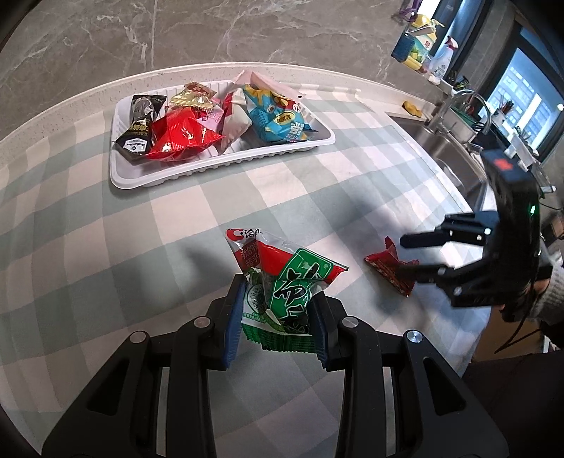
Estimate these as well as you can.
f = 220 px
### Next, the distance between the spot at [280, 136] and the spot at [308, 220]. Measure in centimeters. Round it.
Around 10 cm, point to point.

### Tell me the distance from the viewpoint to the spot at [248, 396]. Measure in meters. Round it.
I'd estimate 0.12 m.

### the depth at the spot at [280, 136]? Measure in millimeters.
Roughly 221 mm.

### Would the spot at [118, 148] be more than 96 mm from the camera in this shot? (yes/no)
Yes.

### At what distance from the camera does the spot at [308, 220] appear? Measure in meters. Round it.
Somewhere near 0.23 m.

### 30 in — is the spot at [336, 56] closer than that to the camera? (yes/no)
Yes.

